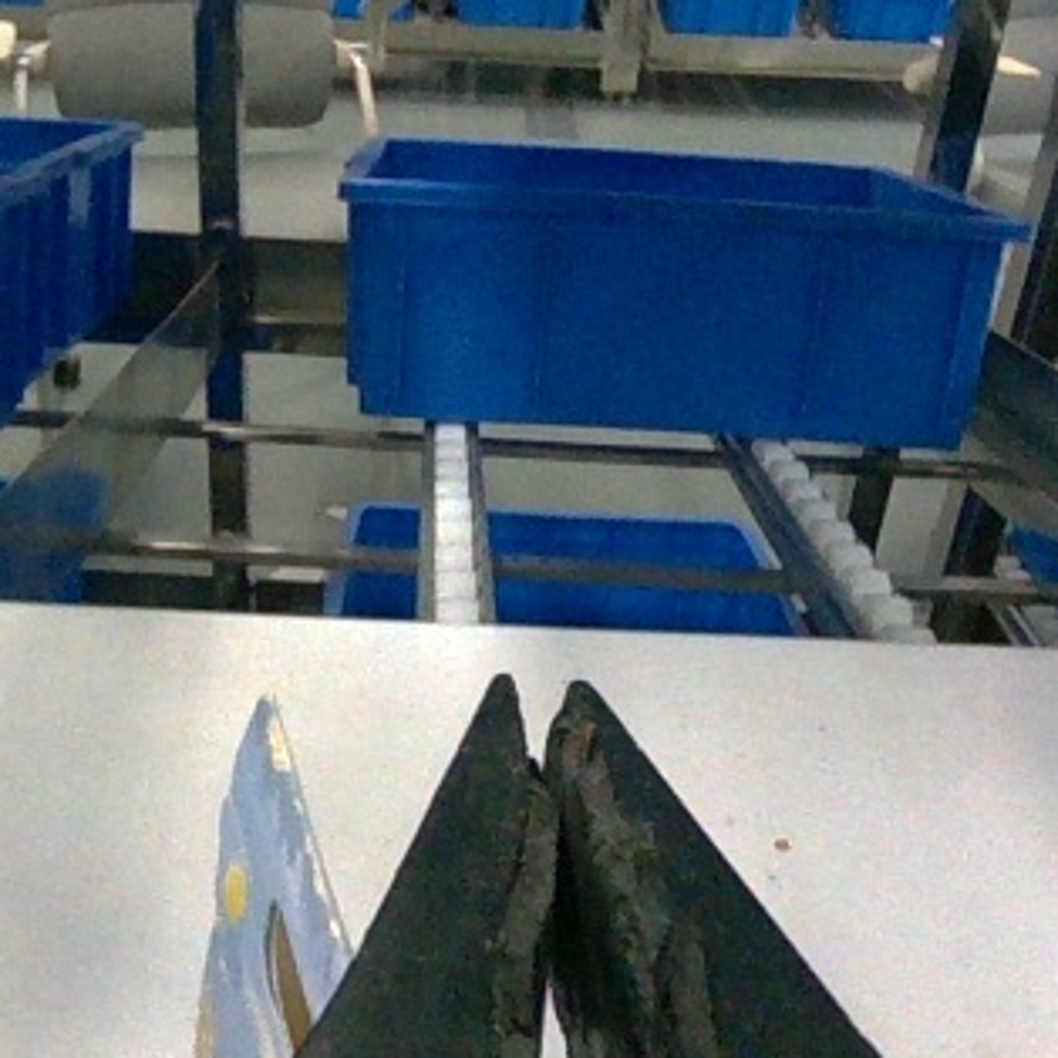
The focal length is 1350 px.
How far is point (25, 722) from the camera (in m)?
0.50
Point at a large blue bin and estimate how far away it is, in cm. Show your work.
Location: (530, 284)
Edge pixels: (350, 274), (989, 309)
Size in the image = sqrt((989 - 350)**2 + (309 - 274)**2) = 640 px
Actual size ~ 44.1 cm
Depth = focal length * actual size / size in the image = 1350 * 44.1 / 640 = 93.0 cm
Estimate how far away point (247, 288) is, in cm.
129.5
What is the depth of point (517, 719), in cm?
9.1
